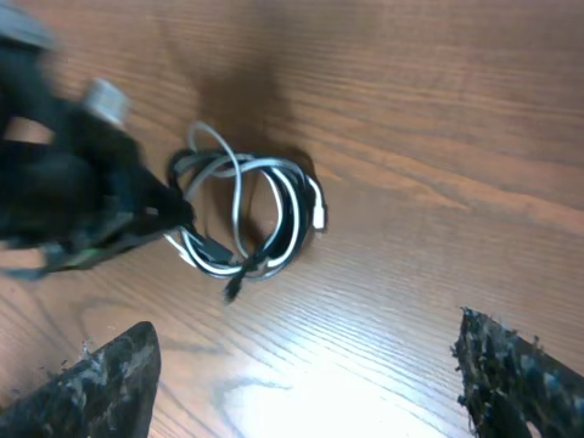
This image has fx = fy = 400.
Query: what is distance between the spot at pixel (572, 380) and the spot at pixel (57, 181)
[A] 145 mm
[B] 738 mm
[C] 429 mm
[D] 250 mm
Result: D
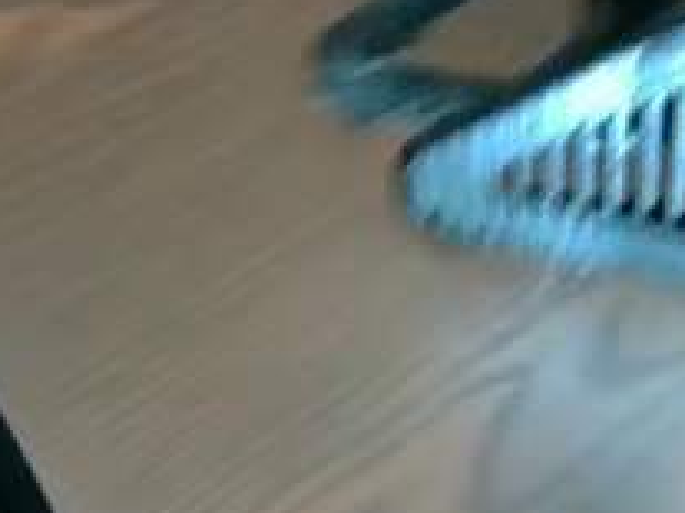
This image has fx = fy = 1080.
Query: what is distance between the spot at pixel (501, 319) and the spot at pixel (640, 230)
[A] 423 mm
[B] 230 mm
Result: B
